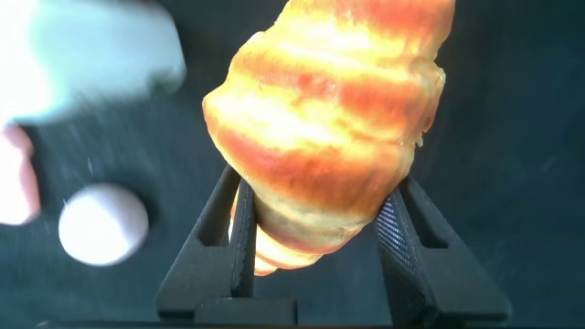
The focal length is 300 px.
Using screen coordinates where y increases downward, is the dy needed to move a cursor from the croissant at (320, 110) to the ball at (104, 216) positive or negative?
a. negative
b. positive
b. positive
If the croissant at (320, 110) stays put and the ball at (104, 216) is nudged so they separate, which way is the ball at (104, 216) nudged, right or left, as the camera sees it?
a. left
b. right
a. left
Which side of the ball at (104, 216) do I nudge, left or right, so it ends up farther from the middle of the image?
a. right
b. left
a. right
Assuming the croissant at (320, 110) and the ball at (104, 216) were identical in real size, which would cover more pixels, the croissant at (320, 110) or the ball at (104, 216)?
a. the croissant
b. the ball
a. the croissant
